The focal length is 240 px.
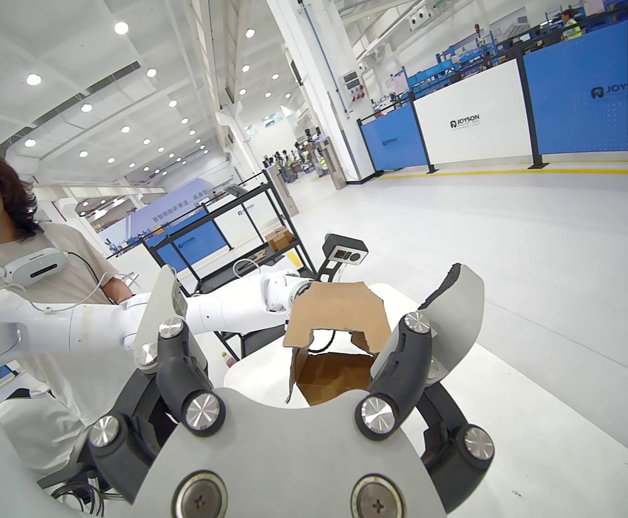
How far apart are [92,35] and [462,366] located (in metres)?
5.654

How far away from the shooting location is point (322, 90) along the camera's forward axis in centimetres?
383.1

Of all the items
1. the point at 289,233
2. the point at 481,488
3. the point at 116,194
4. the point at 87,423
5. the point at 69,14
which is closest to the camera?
the point at 481,488

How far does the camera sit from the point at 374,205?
331.8 cm

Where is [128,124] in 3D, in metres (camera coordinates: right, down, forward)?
(-3.846, -2.958, 5.372)

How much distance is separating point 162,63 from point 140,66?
414mm

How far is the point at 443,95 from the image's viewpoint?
8.774 ft

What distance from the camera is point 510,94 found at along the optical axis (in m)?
2.078

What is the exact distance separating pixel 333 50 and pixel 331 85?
19.83 inches

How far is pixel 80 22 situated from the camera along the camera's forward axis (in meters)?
3.018

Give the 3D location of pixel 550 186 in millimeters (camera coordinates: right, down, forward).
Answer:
(2130, -556, 1788)

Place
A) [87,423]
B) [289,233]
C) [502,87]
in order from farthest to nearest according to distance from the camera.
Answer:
[502,87], [289,233], [87,423]

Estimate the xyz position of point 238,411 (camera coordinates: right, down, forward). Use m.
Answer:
(-0.015, 0.041, 0.061)

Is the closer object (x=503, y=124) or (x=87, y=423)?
(x=87, y=423)

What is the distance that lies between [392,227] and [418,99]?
1931mm

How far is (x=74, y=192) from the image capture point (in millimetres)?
4743

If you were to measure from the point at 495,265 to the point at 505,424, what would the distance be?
1.471m

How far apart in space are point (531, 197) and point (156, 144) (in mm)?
7037

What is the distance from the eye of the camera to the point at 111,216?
5353 millimetres

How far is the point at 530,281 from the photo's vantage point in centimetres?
121.8

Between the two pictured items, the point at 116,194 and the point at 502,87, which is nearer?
the point at 502,87

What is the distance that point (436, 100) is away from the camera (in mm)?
2789

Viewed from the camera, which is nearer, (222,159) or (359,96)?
(359,96)
